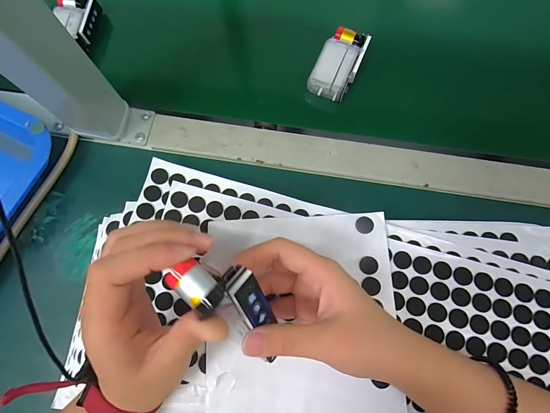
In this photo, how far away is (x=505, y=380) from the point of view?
0.607ft

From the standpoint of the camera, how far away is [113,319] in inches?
5.33

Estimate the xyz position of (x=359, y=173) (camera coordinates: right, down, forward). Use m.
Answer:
(0.084, -0.033, 0.290)

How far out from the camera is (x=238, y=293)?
0.507 feet

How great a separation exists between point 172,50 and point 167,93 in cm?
9.8

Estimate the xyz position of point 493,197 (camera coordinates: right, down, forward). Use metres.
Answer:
(0.215, -0.009, 0.286)

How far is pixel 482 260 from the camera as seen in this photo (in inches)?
9.73

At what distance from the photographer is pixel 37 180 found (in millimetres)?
285

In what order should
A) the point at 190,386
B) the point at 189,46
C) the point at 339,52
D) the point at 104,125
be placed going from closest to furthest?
1. the point at 190,386
2. the point at 104,125
3. the point at 339,52
4. the point at 189,46

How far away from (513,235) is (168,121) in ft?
1.132

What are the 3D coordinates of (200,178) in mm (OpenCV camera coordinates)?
(-68, -26, 268)

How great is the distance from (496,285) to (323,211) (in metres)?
0.154

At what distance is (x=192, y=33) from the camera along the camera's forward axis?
26.07 inches

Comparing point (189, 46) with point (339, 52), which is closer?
point (339, 52)

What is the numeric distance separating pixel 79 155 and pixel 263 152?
0.185 metres

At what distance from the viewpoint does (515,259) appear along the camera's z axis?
0.251 metres

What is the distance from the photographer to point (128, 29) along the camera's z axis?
592 mm

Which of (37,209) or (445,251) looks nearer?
(445,251)

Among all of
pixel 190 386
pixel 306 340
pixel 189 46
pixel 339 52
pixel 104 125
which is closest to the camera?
pixel 306 340

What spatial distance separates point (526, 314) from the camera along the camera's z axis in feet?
0.770

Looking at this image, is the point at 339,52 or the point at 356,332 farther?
the point at 339,52

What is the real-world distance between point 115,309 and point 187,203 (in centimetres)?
13.5

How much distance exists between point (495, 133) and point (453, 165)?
563mm
